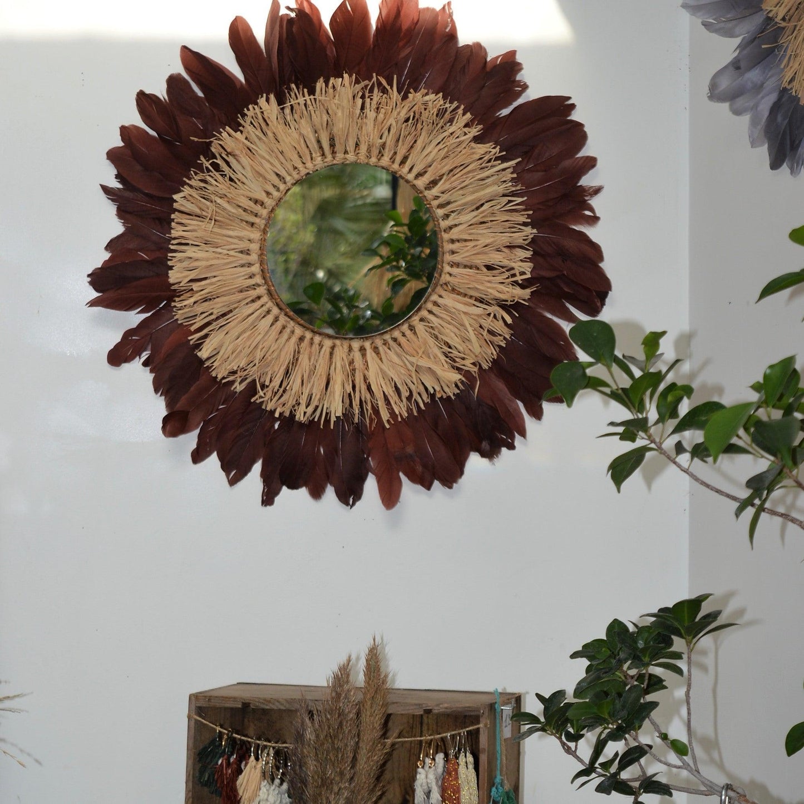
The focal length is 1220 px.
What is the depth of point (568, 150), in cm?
141.8
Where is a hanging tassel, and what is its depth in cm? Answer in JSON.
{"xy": [210, 764], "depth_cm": 128.5}
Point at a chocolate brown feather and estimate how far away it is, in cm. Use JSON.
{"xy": [384, 467], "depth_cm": 141.0}
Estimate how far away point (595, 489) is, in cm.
141.7
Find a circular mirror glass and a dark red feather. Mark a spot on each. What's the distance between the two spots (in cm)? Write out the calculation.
Circular mirror glass: at (352, 250), depth: about 141.2 cm
Dark red feather: at (136, 296), depth: about 141.1 cm
Gap across the image: about 25.5 cm
Depth gap = 141.2 - 141.1 = 0.1 cm
Distance = sqrt(gap across the image^2 + depth gap^2) = sqrt(25.5^2 + 0.1^2) = 25.5 cm
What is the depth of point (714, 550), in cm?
135.8
